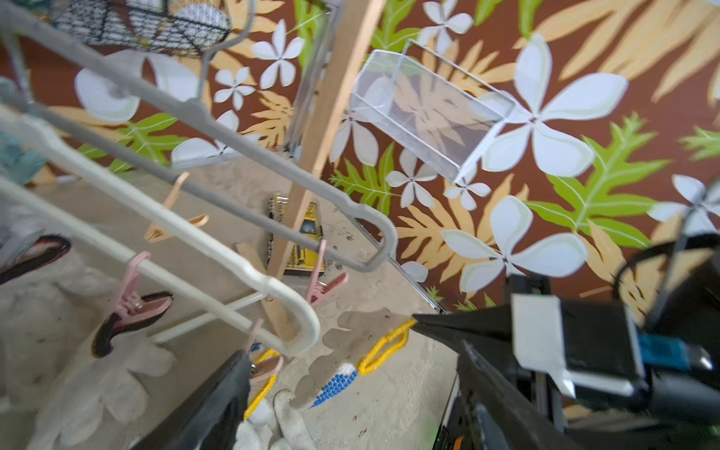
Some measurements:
Compute the norm of the vector from the point at (516, 22) to the point at (500, 233). Use cm. Tell me briefly.
=> My estimate is 36.8 cm.
The point at (63, 431) or the point at (532, 155): which one is nearer the camera? Tell me briefly.
=> The point at (63, 431) is closer to the camera.
I want to know how far the point at (500, 233) is from the camera. Use cm. Tell me briefly.
=> Depth: 55.5 cm.
depth from camera for the point at (177, 419)
Use cm. Tell me briefly.
=> About 6.3 cm.
How far is the point at (60, 419) from where the picture was taken? Use cm. Tell me briefly.
=> I'd say 26.9 cm.
What's the z-distance of the point at (516, 22) from the camera? Use cm. Tell me briefly.
=> About 43.1 cm.
distance the point at (60, 419) and the point at (532, 155)
Use cm. Tell me briefly.
=> roughly 75.1 cm
